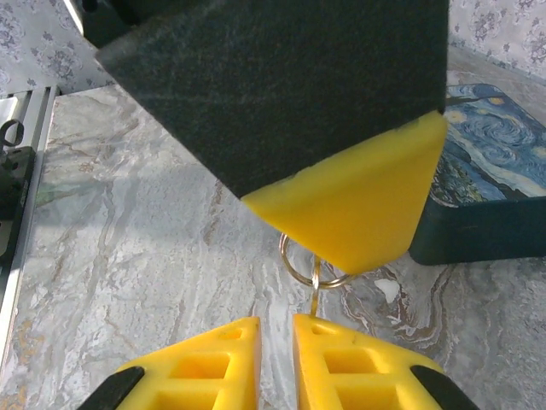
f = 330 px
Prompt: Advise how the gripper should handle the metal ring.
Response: Close the yellow fingers gently around the thin ring so it doesn't slip or bend.

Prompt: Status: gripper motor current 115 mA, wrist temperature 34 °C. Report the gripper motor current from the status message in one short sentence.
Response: The gripper motor current is 115 mA.

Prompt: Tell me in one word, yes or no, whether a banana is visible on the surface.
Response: No

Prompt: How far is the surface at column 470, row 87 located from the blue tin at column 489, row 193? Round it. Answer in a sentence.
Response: A string stretched from the surface at column 470, row 87 to the blue tin at column 489, row 193 would measure 17 centimetres.

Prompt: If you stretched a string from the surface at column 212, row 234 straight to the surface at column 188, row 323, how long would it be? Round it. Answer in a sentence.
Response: The surface at column 212, row 234 and the surface at column 188, row 323 are 9 centimetres apart.

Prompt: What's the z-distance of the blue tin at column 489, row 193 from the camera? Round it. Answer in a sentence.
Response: The distance between the lens and the blue tin at column 489, row 193 is 23 centimetres.

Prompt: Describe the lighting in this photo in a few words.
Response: Daylight-like, with soft shadows

